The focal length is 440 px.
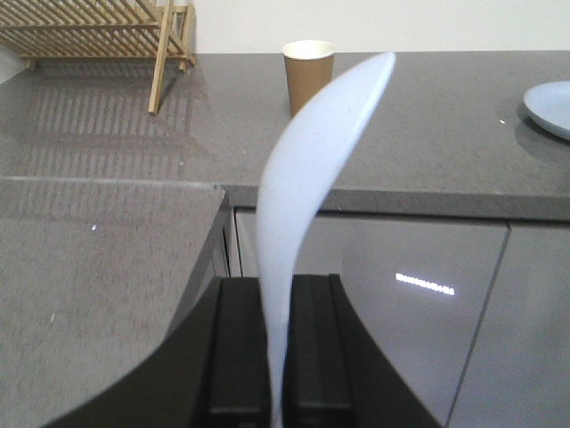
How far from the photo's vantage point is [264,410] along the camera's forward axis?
74 millimetres

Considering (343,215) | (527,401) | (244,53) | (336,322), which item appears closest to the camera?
(336,322)

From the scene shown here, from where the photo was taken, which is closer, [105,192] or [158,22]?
[105,192]

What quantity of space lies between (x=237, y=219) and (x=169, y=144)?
0.19m

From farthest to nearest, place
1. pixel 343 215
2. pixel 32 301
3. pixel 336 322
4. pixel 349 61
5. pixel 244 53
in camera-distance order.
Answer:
pixel 244 53, pixel 349 61, pixel 343 215, pixel 32 301, pixel 336 322

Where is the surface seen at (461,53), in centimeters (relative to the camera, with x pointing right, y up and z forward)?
(44.0, 33.8, 104.9)

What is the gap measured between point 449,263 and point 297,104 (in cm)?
34.9

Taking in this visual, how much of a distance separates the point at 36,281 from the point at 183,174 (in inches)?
9.86

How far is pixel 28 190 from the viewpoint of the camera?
0.68 m

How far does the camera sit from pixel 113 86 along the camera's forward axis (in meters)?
0.99

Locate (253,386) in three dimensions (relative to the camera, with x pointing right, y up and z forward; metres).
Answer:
(-0.004, -0.033, 0.077)

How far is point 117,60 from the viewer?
1126 mm

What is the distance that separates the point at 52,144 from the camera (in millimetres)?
785

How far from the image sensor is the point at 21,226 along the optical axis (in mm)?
601

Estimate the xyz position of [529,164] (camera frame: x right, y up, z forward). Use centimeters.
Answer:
(37.0, 4.6, 64.8)

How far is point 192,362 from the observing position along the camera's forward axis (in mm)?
75

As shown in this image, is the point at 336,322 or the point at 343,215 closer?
the point at 336,322

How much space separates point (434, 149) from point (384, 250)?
177mm

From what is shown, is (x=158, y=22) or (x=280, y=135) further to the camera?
(x=158, y=22)

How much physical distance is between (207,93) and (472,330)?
679 millimetres

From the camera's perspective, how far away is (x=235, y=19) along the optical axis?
1099 millimetres

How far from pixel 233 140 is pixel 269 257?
68.0 cm

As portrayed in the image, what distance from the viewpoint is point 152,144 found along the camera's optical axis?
0.76 meters
